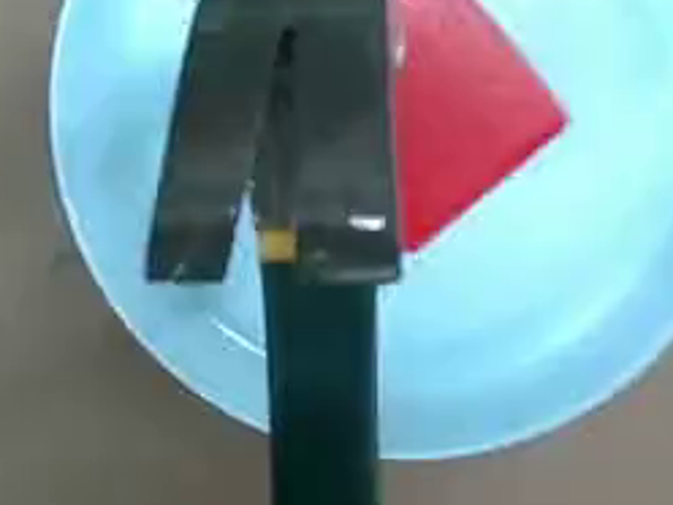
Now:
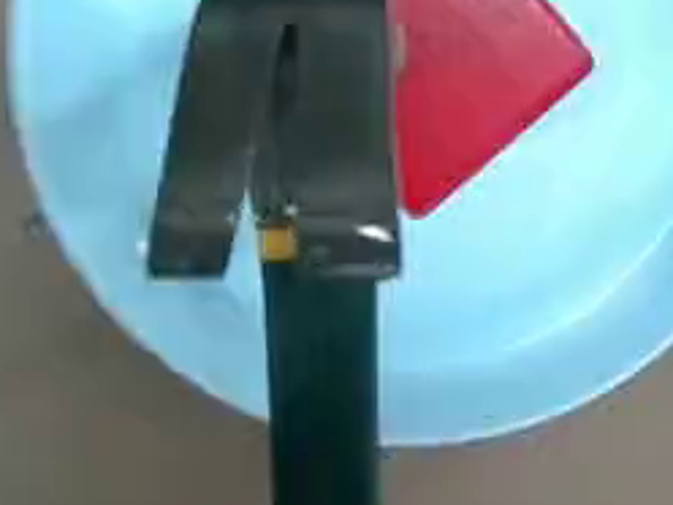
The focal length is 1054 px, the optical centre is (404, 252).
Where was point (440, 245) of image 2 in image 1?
[434, 277]
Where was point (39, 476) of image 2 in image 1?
[67, 492]
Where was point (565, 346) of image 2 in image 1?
[549, 369]
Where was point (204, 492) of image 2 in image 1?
out of view
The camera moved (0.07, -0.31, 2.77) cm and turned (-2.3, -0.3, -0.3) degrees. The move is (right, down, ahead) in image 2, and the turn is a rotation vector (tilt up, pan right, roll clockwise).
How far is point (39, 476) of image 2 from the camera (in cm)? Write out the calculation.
In image 1: (67, 492)
Lens distortion: small
With the camera's turn undone = (67, 492) rotated by (2.3, 0.3, 0.3) degrees = (75, 446)
Disparity in x = 75 − 39 = 36 px
Pixels from centre = 75 − 404 = -329 px
Depth = (focal length × move right − pixels from centre × move ahead) / disparity = (1054 × 0.07 − (-329) × 2.77) / 36 = (73.78 − (-911.33)) / 36 = 985.11 / 36 = 27.4 cm
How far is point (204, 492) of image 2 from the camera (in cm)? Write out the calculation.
In image 1: out of view, so can't triangulate
Depth by eye ≈ 28.5 cm
